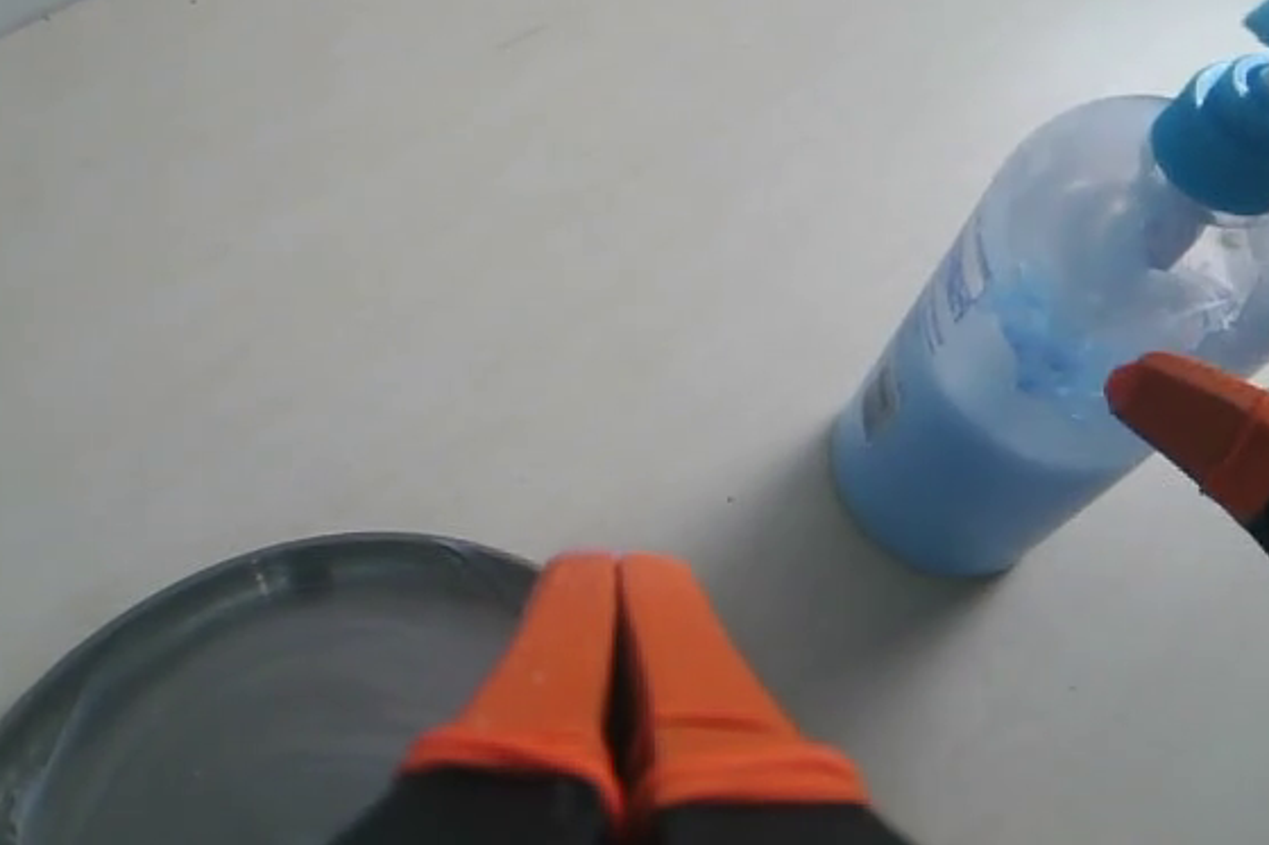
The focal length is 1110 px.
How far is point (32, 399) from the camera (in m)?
0.423
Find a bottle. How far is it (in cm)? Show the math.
Position in the image: (1150, 225)
Edges: (1033, 136), (1213, 363)
Size in pixels = √((1213 - 1033)² + (363 - 136)²) = 290 px
Real size ≈ 7.7 cm
Distance from the camera = focal length × real size / size in pixels = 1110 × 7.7 / 290 = 29.5 cm
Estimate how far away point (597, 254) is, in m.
0.484
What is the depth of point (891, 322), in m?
0.482
